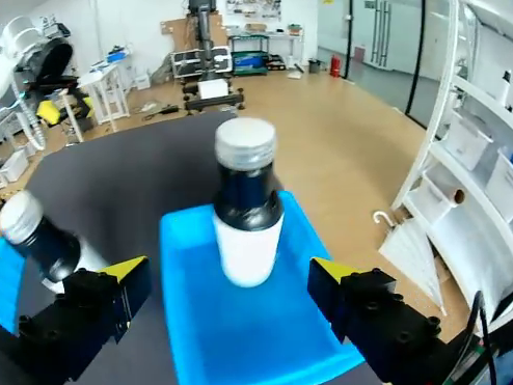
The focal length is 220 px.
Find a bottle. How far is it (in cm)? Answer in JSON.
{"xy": [247, 203], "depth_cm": 16.7}
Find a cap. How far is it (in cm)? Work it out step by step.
Location: (245, 141)
Opposite edges: (215, 144), (276, 144)
Size in pixels = 276 - 215 = 61 px
Real size: about 4.1 cm
Depth = focal length * real size / size in pixels = 220 * 4.1 / 61 = 14.8 cm
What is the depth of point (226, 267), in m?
0.238
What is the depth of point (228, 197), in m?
0.170
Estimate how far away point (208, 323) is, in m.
0.222
